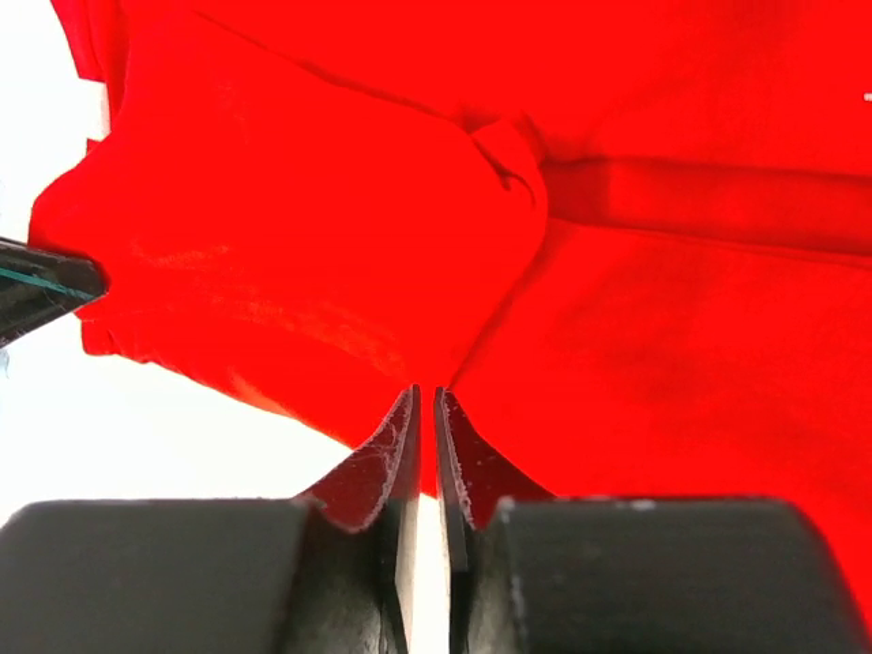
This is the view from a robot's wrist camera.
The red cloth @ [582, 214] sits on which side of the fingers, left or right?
Right
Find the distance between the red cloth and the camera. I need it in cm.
15.7 cm
